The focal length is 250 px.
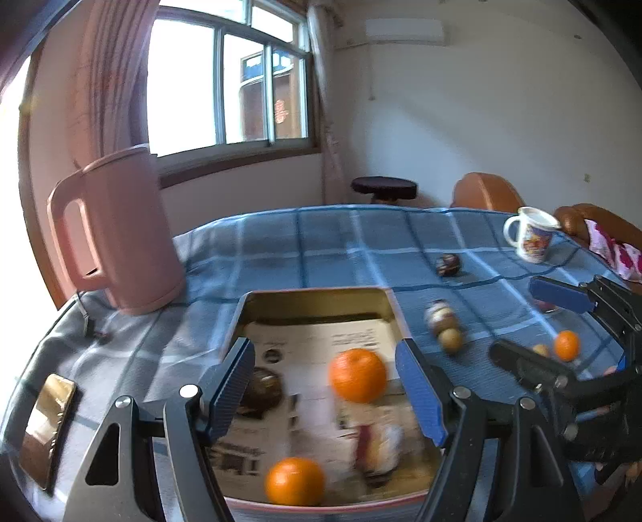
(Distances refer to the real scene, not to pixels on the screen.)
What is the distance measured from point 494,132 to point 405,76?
1.045 meters

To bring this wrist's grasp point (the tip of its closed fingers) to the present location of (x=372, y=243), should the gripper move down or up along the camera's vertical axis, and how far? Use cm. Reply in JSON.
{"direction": "up", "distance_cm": 9.2}

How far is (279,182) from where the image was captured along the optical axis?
69.87 inches

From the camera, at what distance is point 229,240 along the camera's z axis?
406 millimetres

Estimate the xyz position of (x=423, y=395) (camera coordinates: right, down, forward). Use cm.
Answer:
(3.9, 4.6, 8.2)

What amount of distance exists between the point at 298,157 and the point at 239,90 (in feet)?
2.657

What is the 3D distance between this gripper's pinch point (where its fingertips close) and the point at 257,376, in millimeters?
82

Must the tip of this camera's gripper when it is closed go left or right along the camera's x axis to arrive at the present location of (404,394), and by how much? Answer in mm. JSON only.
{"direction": "right", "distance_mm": 69}

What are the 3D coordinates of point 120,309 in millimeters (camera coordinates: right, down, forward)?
(-305, 49, 277)

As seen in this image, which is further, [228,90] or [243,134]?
[243,134]

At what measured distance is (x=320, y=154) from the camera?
7.450ft

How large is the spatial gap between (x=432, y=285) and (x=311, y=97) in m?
2.368

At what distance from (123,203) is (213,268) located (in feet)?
0.602

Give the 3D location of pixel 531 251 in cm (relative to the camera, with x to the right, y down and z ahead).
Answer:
(43.2, -5.3, 37.3)

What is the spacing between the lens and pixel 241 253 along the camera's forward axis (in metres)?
0.394

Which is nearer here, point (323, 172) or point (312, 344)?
point (312, 344)

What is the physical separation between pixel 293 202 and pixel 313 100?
3.578ft

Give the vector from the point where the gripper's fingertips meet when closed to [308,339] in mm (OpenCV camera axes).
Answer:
(-15, 29, 119)

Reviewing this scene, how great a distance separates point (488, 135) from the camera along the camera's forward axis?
1.721 meters

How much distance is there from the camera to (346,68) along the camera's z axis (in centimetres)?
192.9

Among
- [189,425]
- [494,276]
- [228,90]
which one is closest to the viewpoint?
[189,425]

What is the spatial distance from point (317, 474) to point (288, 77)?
251.0 cm

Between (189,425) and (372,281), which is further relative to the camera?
(372,281)

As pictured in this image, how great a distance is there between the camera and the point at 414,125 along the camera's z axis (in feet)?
6.640

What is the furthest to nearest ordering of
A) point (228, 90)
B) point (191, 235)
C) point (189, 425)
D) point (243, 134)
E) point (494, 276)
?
1. point (243, 134)
2. point (228, 90)
3. point (191, 235)
4. point (494, 276)
5. point (189, 425)

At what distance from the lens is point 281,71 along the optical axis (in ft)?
5.163

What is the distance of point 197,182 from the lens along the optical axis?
1.093 meters
